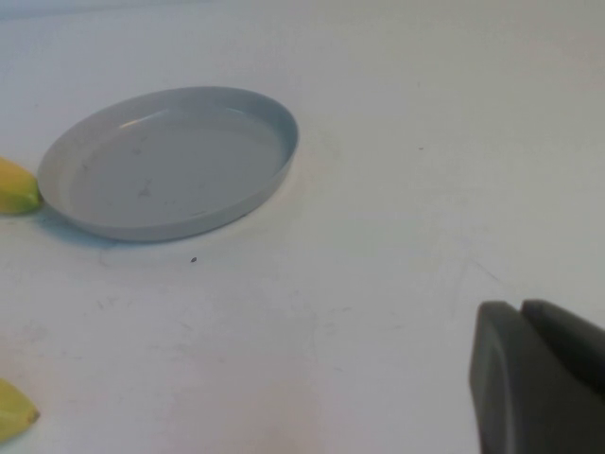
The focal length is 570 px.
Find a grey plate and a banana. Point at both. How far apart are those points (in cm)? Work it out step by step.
Grey plate: pixel (168, 165), depth ≈ 43.4 cm
Banana: pixel (20, 196), depth ≈ 39.2 cm
Gap across the image ≈ 9.4 cm
Depth gap = 43.4 - 39.2 = 4.2 cm
Total distance = √(gap across the image² + depth gap²) = √(9.4² + 4.2²) = 10.3 cm
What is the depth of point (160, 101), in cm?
48.2
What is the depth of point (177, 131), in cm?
46.9
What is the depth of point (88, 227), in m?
0.369
